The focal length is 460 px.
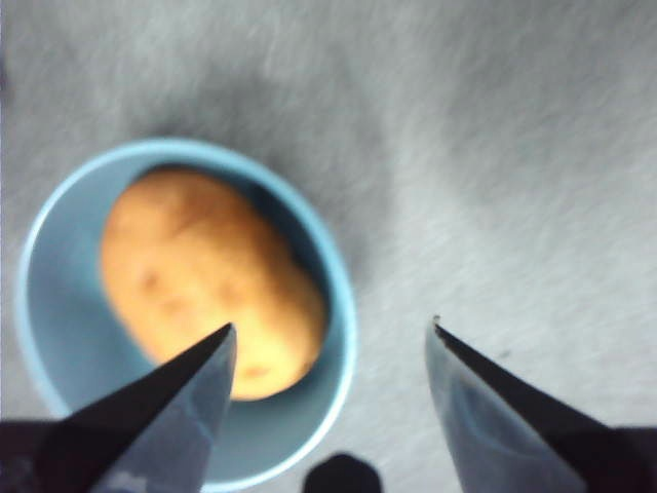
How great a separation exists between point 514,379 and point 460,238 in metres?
0.116

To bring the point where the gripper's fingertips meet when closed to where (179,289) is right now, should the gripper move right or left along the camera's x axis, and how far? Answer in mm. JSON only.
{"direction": "left", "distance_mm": 51}

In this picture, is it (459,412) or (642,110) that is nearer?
(459,412)

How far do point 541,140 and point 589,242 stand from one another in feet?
0.147

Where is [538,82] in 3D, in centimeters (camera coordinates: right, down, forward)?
(7.6, -6.1, 17.5)

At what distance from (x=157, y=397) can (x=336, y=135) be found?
14.2 cm

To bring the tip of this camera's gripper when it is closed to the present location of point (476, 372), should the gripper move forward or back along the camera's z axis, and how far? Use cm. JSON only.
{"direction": "back", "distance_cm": 5.1}

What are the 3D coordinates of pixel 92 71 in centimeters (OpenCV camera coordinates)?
(-10.7, -7.7, 20.5)

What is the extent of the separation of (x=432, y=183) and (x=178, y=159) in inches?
3.86

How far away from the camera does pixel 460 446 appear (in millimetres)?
79

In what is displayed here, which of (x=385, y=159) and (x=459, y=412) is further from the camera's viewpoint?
(x=385, y=159)

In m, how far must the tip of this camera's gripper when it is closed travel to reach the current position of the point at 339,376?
0.026

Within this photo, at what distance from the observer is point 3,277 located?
236mm

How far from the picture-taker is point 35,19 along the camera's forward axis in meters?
0.205

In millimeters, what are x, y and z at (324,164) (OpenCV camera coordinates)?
(-5, -34, 195)

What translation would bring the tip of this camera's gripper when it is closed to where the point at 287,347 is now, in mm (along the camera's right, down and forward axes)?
(-17, 10, 27)

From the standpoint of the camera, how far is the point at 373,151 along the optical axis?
190 mm

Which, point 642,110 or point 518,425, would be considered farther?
point 642,110

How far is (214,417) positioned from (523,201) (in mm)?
148

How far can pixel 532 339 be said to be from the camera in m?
0.194

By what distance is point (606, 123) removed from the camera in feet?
0.569

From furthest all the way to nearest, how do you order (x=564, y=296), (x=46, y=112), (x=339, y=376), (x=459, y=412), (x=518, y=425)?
(x=46, y=112)
(x=564, y=296)
(x=339, y=376)
(x=459, y=412)
(x=518, y=425)

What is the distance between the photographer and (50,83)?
0.210 meters

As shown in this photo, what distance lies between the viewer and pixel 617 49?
0.168 m

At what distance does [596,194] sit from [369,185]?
88 millimetres

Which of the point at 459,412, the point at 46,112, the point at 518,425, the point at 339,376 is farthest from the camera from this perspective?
the point at 46,112

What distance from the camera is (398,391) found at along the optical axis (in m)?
0.114
